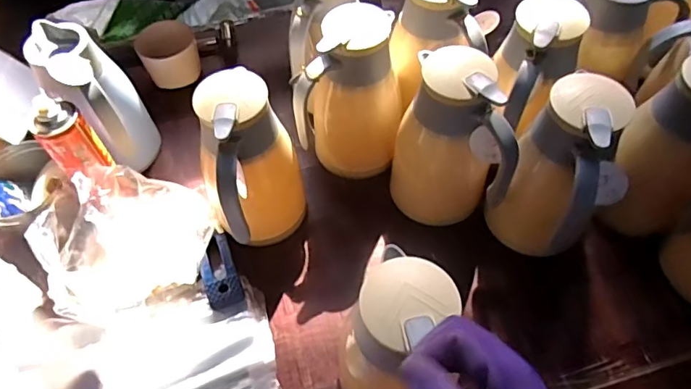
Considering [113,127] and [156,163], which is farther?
[156,163]

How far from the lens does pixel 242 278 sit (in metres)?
0.73

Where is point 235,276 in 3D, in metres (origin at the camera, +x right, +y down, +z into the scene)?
(-0.156, 0.116, 0.714)

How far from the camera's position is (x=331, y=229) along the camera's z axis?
0.78 m

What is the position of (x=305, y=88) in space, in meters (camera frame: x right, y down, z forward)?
(-0.054, -0.140, 0.671)

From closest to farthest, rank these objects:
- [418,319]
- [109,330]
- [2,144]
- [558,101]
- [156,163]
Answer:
[418,319], [558,101], [109,330], [2,144], [156,163]

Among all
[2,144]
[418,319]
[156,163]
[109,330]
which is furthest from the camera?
[156,163]

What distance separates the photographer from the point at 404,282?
0.46 meters

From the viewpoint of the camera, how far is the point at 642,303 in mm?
706

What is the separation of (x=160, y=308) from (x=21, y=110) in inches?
16.96

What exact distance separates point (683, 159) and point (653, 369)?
25.8 cm

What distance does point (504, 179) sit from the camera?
64.9cm

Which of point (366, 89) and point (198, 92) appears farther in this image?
point (366, 89)

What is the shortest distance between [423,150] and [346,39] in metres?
0.18

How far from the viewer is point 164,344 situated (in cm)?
68.4

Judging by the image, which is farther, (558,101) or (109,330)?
(109,330)

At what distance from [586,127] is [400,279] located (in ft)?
0.91

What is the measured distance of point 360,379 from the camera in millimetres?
539

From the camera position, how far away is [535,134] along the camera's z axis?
633 mm

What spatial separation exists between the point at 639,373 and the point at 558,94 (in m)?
0.36

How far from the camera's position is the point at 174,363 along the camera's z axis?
0.67 meters

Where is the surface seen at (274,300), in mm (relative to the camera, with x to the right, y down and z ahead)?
(-100, 151, 713)

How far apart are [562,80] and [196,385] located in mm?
564
